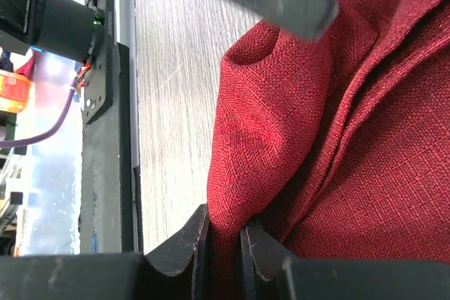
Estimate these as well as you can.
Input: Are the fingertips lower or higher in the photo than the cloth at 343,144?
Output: Lower
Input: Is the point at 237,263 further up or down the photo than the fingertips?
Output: Down
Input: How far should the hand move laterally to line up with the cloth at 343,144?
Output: Right: 4.4 centimeters
